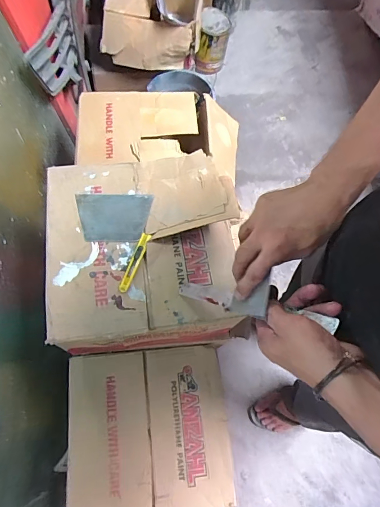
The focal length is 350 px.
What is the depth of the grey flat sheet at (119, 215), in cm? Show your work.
Edges: (75, 198), (153, 199)
Physical size parallel to the image plane: about 14.8 cm
Size in the image = sqrt((153 - 75)^2 + (199 - 198)^2) = 78 px
Depth = focal length * physical size / size in the image = 350 * 14.8 / 78 = 66.4 cm
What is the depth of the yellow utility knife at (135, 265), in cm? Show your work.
Edges: (147, 234), (121, 292)
Physical size parallel to the image plane: about 11.6 cm
Size in the image = sqrt((147 - 121)^2 + (292 - 234)^2) = 64 px
Depth = focal length * physical size / size in the image = 350 * 11.6 / 64 = 63.4 cm
